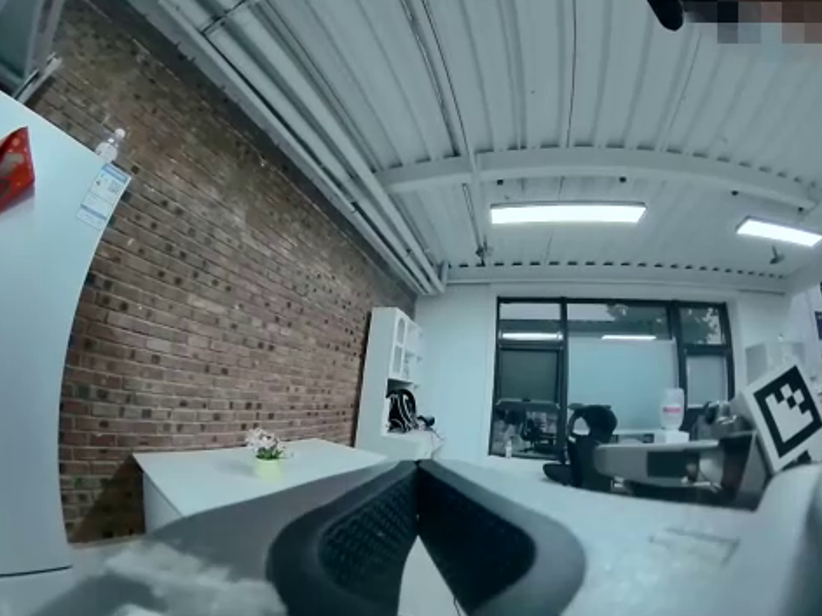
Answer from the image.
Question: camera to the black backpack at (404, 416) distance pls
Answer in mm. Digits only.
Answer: 2401

